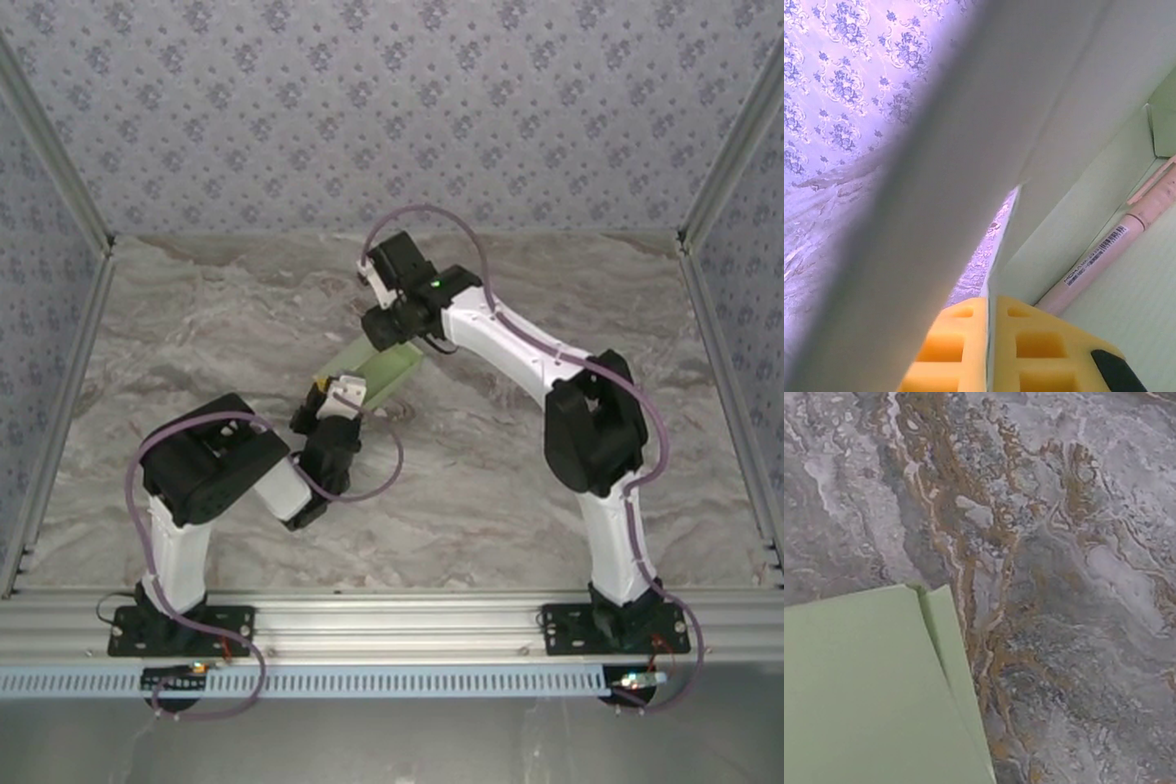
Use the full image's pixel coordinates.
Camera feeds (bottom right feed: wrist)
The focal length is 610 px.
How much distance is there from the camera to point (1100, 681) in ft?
0.761

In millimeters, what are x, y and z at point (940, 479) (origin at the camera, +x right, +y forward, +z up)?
(-15, 236, 40)

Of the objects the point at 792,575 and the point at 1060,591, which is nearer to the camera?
the point at 792,575

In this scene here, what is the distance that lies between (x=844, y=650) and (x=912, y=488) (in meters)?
0.096

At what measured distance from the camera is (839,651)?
15.3 centimetres

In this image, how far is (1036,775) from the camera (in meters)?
0.219

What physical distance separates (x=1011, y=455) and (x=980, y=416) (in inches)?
0.77

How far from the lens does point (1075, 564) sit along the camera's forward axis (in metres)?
0.240

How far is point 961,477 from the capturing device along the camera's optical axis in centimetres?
23.8

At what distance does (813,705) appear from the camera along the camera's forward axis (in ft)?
0.452

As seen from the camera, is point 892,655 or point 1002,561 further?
point 1002,561

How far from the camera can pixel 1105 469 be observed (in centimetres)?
25.1

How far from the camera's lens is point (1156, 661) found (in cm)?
23.8

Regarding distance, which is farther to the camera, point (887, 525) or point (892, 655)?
point (887, 525)

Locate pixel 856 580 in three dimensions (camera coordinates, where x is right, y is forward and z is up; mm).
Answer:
(-45, 220, 3)

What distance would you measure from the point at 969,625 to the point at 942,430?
0.250 ft

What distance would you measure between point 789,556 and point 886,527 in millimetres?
37

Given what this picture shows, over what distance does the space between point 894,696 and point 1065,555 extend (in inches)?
4.64

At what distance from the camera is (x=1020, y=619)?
230mm

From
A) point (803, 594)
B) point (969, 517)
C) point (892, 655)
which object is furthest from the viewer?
point (969, 517)

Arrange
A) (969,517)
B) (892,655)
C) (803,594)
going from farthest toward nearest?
(969,517), (803,594), (892,655)

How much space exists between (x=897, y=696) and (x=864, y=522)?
101 millimetres

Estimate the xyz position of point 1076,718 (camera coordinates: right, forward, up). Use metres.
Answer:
(0.035, 0.227, -0.048)
